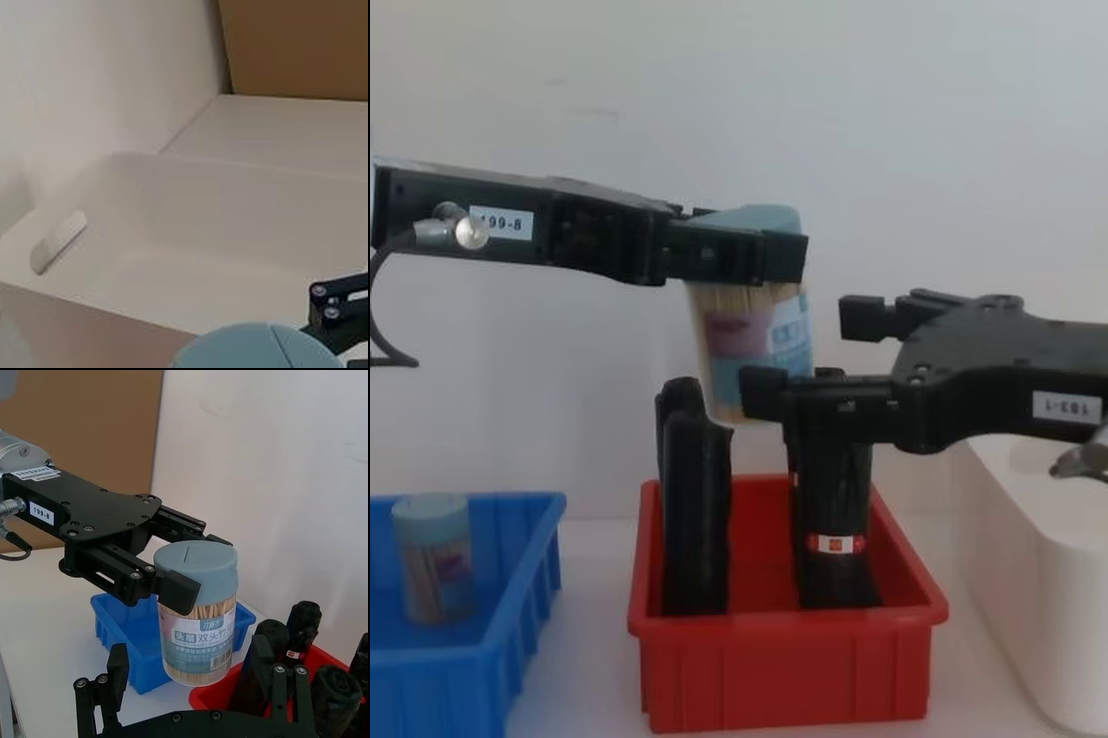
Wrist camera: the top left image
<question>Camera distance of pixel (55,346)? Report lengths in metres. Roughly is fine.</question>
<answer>0.55 metres.</answer>
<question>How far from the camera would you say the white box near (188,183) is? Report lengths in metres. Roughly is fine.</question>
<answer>0.63 metres.</answer>
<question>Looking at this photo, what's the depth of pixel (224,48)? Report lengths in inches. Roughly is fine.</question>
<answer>40 inches.</answer>
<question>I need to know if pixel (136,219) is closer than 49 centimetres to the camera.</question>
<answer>No.</answer>
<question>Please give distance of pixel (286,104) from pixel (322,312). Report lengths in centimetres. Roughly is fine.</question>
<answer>73 centimetres.</answer>
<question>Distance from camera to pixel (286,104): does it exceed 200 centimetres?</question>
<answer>No.</answer>
